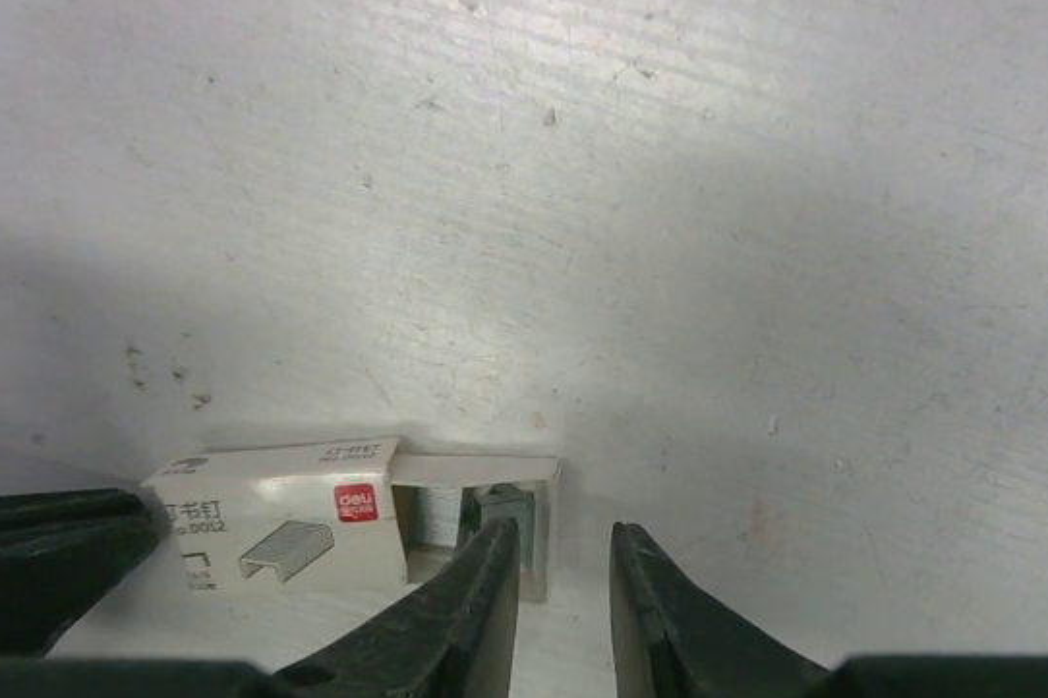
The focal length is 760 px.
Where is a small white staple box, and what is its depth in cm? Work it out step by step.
Pixel: (347, 515)
Edge pixels: (166, 513), (551, 520)
Apparent size = √((551 - 166)² + (520 - 513)²) = 385 px
Actual size ≈ 8.3 cm
Depth = focal length · actual size / apparent size = 760 · 8.3 / 385 = 16.4 cm
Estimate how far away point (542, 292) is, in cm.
15.8
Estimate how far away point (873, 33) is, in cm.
13.6
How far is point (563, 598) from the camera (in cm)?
18.2
